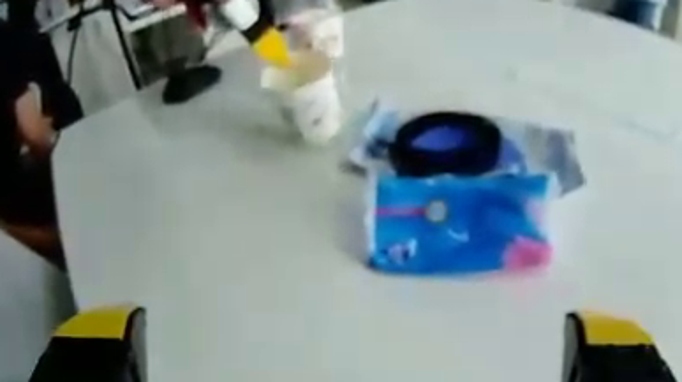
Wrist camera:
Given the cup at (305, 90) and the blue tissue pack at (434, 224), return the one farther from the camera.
the cup
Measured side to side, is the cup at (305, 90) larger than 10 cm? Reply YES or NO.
NO
